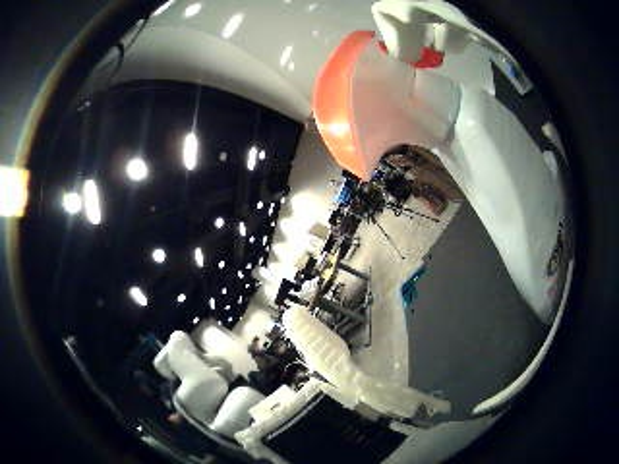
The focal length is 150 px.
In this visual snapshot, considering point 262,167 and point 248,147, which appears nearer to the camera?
point 248,147

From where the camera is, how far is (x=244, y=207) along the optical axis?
4.459 metres

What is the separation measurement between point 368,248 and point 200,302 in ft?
19.008

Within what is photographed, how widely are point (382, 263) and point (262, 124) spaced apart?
4720 mm

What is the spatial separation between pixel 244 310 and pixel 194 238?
19.040ft

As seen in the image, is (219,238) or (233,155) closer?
(233,155)

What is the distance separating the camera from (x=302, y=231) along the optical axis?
678.9 cm

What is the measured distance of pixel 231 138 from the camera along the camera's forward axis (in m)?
3.017

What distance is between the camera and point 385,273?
1880mm

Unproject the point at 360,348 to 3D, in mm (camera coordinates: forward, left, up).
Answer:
(1414, -655, -1472)

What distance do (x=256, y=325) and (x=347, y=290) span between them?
6.075 metres

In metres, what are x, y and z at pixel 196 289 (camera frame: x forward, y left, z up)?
(4.064, 3.839, -2.062)

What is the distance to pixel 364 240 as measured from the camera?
12.398 ft

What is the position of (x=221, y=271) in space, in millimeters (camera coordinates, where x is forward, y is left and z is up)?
(4901, 3227, -1585)

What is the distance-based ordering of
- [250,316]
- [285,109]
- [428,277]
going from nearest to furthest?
[428,277], [285,109], [250,316]

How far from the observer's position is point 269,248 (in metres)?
7.920

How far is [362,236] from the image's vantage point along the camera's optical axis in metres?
4.175

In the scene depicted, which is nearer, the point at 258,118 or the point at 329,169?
the point at 258,118

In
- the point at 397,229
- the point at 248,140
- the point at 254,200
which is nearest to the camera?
the point at 397,229

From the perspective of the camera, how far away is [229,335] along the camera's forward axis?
479.7cm

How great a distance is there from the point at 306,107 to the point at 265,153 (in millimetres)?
2564

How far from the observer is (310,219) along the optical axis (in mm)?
6501

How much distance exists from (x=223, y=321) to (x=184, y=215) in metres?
6.029
